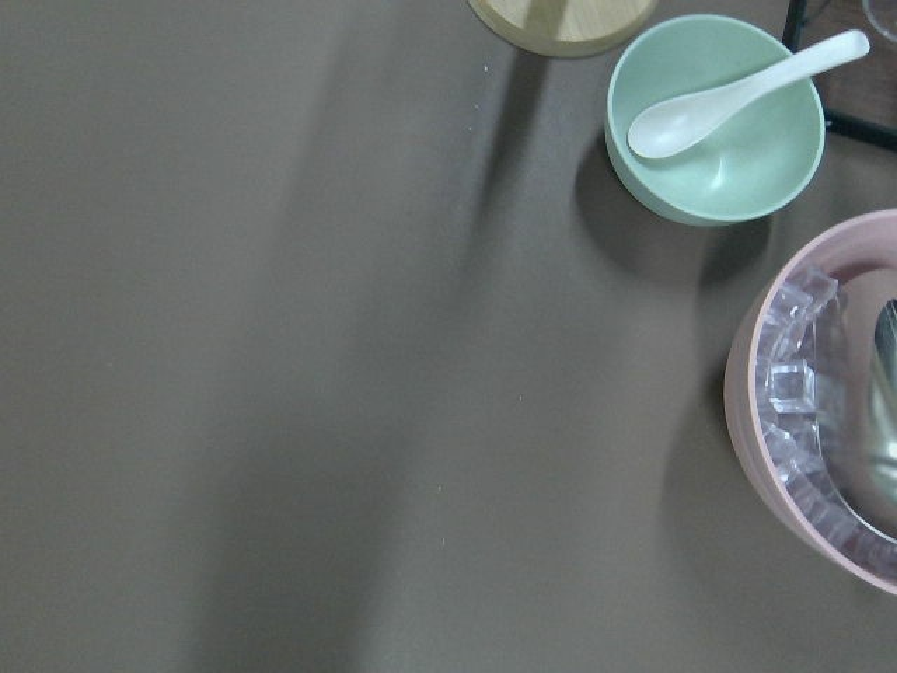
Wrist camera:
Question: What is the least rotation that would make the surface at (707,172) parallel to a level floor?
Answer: roughly 12 degrees

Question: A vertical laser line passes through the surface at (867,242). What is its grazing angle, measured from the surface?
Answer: roughly 41 degrees

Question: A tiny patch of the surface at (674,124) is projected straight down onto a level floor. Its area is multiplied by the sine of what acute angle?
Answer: roughly 50 degrees

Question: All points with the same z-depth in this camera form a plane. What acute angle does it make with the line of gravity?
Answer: roughly 78 degrees

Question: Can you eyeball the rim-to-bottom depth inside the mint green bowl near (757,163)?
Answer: roughly 0.06 m

